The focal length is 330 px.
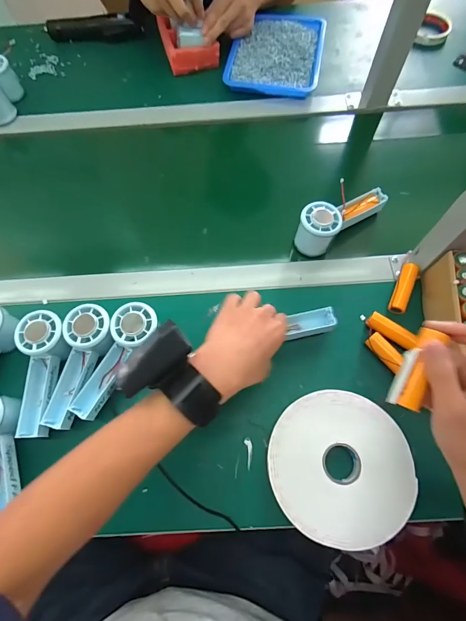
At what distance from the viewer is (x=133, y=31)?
27.02 inches

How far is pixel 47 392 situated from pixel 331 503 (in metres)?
0.361

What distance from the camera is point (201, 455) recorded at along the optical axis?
0.403m

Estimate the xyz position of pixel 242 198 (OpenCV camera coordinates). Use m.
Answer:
(0.033, -0.378, 1.117)

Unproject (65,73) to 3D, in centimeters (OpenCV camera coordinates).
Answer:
(-34.4, -48.7, 67.8)

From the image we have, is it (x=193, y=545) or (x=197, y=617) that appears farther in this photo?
(x=193, y=545)

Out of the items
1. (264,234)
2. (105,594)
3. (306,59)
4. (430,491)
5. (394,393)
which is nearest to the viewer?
(394,393)

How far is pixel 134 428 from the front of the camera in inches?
10.82

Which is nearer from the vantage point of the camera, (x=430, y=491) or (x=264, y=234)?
(x=430, y=491)

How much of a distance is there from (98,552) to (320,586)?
0.994ft

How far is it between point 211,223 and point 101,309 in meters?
0.842

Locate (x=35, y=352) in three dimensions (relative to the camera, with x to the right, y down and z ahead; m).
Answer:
(-0.243, 0.051, 0.406)

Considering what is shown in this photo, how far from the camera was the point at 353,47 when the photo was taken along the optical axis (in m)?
0.679

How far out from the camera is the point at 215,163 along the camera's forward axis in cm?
107.6

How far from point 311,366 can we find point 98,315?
11.26 inches

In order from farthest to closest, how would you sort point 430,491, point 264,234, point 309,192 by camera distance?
point 264,234
point 309,192
point 430,491

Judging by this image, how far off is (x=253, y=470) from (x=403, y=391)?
0.209m

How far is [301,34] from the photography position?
0.655m

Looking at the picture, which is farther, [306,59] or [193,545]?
[306,59]

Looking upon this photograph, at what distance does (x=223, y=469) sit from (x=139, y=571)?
0.192 metres

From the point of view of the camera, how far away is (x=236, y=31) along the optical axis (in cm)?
62.7

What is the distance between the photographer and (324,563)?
18.47 inches

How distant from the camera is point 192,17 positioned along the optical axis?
57.4 cm
